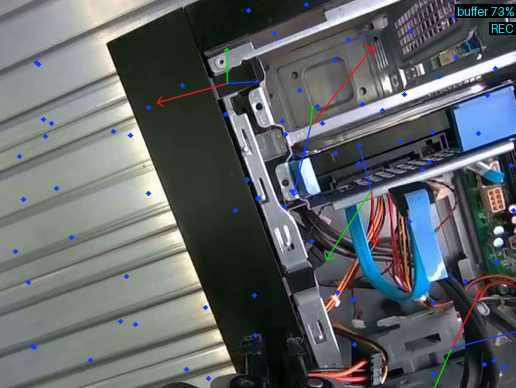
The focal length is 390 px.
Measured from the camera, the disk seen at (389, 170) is 184 millimetres away.
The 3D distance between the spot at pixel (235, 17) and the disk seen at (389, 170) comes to 97 millimetres.
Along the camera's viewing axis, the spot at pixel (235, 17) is 158 millimetres out.
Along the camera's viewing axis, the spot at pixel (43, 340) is 374 millimetres out.
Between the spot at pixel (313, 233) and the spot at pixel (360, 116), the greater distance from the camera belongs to the spot at pixel (313, 233).
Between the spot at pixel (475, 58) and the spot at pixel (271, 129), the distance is 125 millimetres.
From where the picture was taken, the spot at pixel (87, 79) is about 338 millimetres away.
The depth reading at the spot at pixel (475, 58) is 216 millimetres.
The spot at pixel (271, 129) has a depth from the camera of 183 millimetres.
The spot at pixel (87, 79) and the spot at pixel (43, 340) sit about 259 millimetres from each other.
